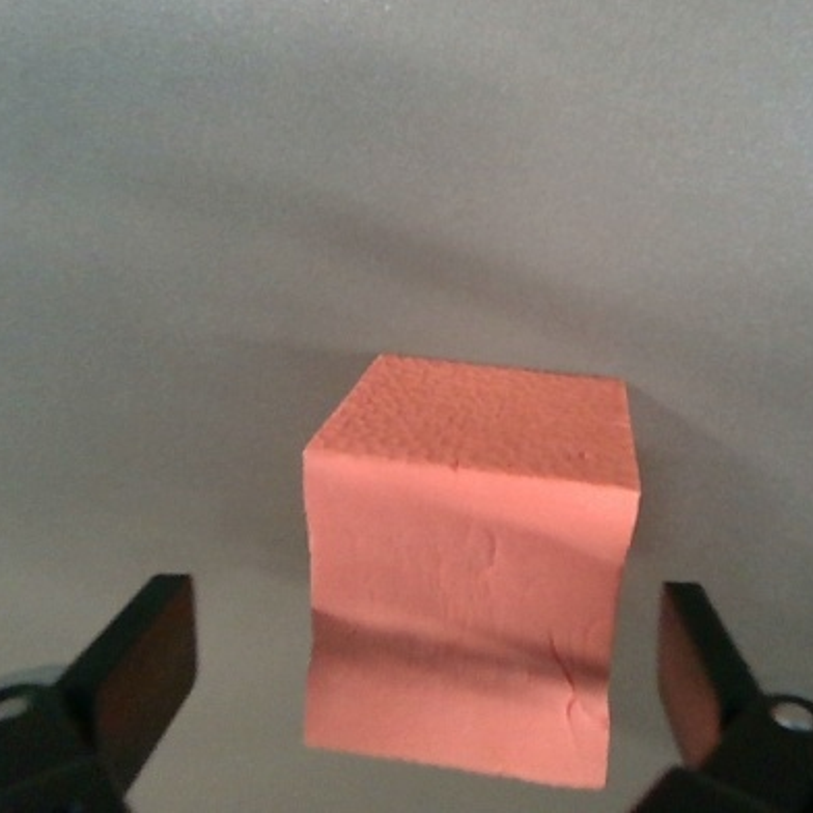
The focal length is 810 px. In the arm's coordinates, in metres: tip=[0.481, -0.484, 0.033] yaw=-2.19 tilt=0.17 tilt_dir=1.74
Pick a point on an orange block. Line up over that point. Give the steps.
Orange block: pixel (469, 565)
Going straight down, the gripper lands at: (428, 628)
Error right in the image ~ 0.011 m
Error up in the image ~ 0.025 m
Image right, in the arm's axes = (cos(yaw), sin(yaw)) = (cos(-2.19), sin(-2.19)) = (-0.580, -0.814)
Image up, in the arm's axes = (-sin(yaw), cos(yaw)) = (0.814, -0.580)
Move = error right * image right + error up * image up = 0.011 * (-0.580, -0.814) + 0.025 * (0.814, -0.580) = (0.014, -0.023) m
Goal = tip + move = (0.481, -0.484) + (0.014, -0.023) = (0.495, -0.507) m
Length of the move = sqrt(0.014**2 + (-0.023)**2) = 0.027 m
Lined up already (within 0.02 m)? 0.027 >= 0.02, so no
